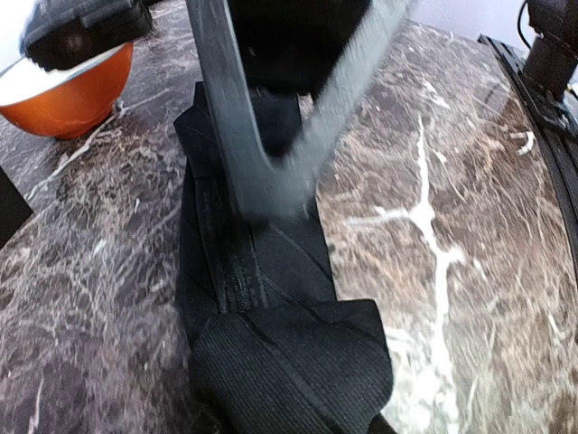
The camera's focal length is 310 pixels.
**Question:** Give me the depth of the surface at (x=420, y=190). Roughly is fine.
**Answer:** ~6 inches

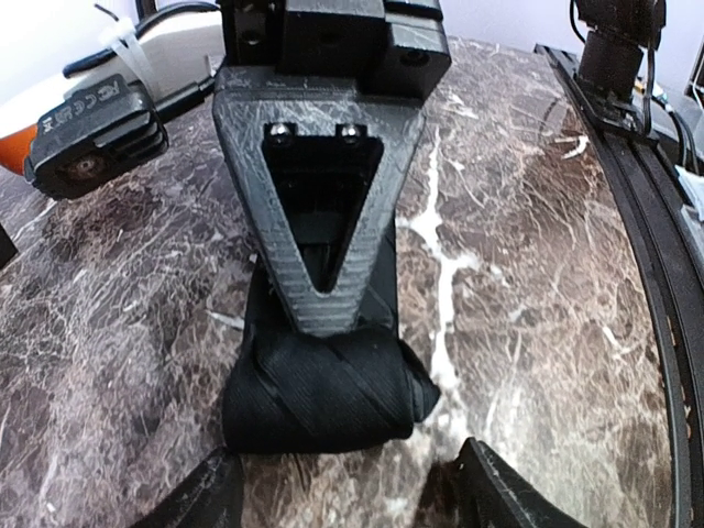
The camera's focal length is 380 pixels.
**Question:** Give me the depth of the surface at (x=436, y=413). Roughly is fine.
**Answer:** ~4 inches

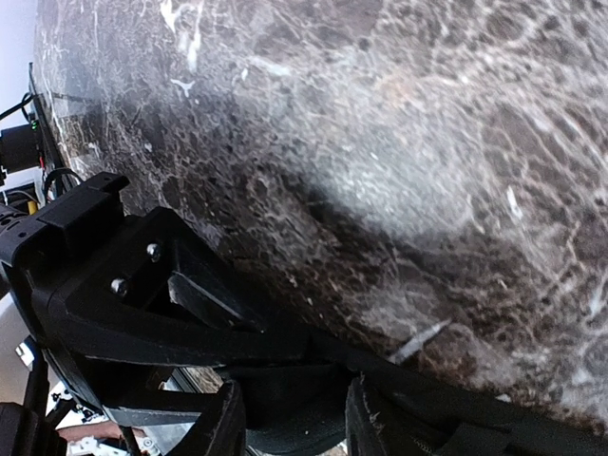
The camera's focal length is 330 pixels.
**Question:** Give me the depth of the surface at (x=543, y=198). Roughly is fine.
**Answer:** ~2 inches

